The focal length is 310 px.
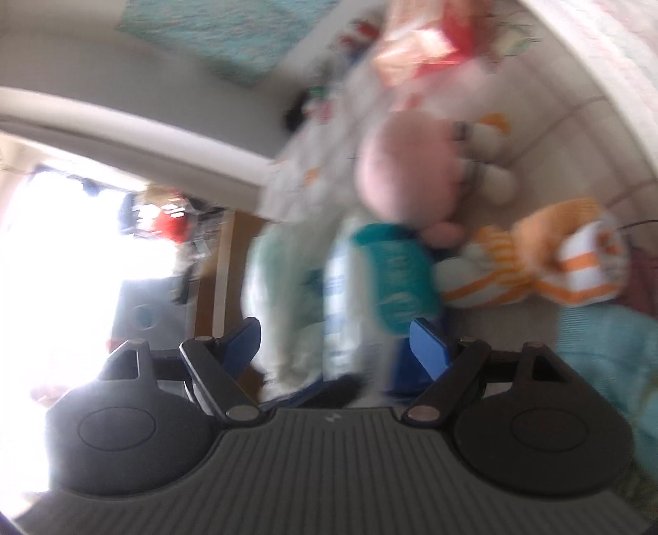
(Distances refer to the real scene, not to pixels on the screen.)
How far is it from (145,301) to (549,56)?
327.0 cm

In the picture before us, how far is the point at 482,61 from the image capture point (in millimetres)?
231

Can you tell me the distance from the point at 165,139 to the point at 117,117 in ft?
1.25

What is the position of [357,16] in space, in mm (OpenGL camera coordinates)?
(108, 1234, -1203)

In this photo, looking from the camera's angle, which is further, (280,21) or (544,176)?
(280,21)

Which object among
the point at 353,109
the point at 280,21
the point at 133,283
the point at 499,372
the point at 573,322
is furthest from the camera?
the point at 133,283

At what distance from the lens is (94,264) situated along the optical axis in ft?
8.50

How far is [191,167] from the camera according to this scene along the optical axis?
6.301 feet

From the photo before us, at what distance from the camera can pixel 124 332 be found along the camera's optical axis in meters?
2.40

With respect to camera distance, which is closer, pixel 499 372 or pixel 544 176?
pixel 499 372

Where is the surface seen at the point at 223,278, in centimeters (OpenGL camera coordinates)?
(-15.4, -2.7, -40.3)

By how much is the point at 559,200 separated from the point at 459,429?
0.18m

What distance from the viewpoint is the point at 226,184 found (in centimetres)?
207.7

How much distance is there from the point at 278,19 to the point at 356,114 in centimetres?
131.1

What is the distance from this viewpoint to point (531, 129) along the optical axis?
18.8cm

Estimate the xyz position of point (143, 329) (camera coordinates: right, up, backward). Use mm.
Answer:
(-1880, -696, -2515)

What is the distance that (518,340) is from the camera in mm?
166

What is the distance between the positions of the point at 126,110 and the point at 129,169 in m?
0.44

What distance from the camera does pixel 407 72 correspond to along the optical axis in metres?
0.29

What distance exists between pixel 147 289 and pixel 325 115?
2902 millimetres

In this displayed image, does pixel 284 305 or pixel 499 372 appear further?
pixel 284 305

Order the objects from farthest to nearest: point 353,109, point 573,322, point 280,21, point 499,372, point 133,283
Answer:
1. point 133,283
2. point 280,21
3. point 353,109
4. point 573,322
5. point 499,372

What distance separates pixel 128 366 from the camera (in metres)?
0.07
